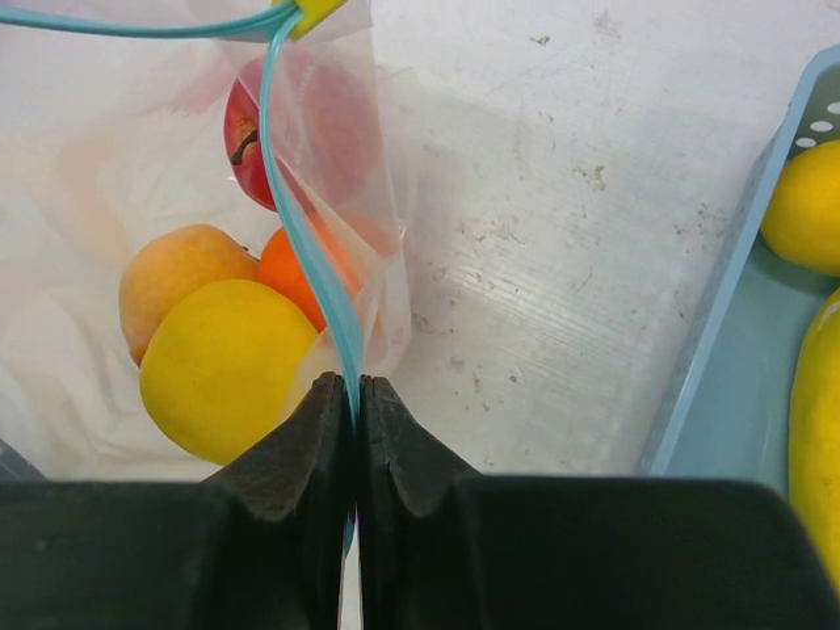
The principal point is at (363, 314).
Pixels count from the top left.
Q: In the camera's frame, with x right, y down, z forward, what is the (x, y, z) position of the lemon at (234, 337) in centimeters?
A: -5.2, 1.0, 22.9
